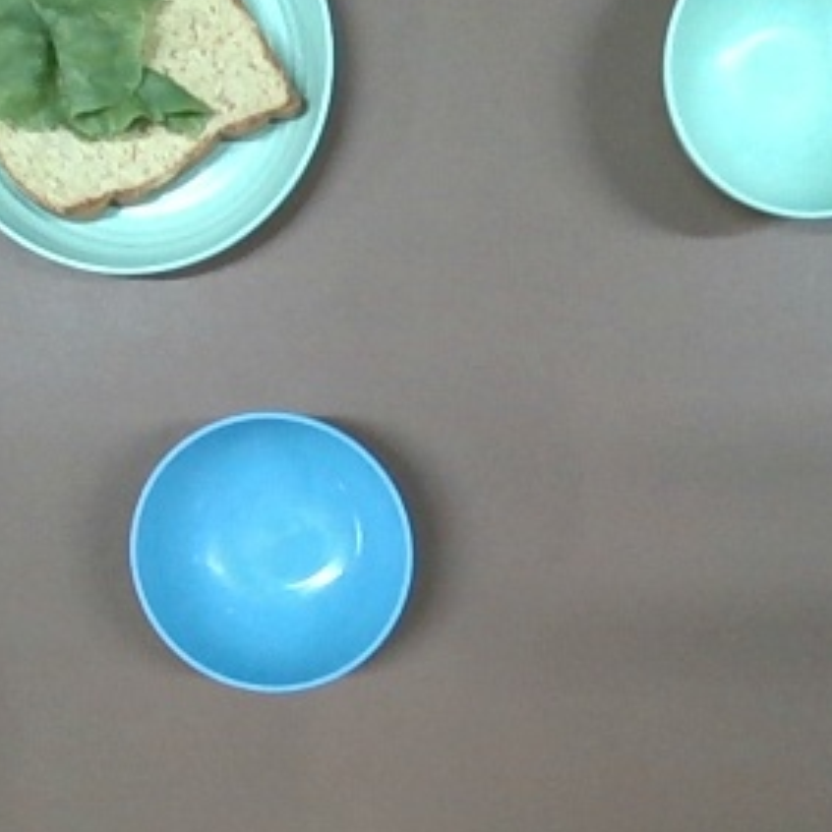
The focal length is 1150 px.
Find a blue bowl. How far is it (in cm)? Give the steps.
Position in the image: (272, 553)
Opposite edges: (131, 553), (414, 553)
Span in pixels = 414 − 131 = 283 px
Physical span ≈ 13.7 cm
Depth = focal length × physical span / span in pixels = 1150 × 13.7 / 283 = 55.7 cm
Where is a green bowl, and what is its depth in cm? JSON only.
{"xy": [821, 57], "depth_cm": 53.8}
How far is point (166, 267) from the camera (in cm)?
54.9
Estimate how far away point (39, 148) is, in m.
0.545
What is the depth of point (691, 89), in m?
0.532
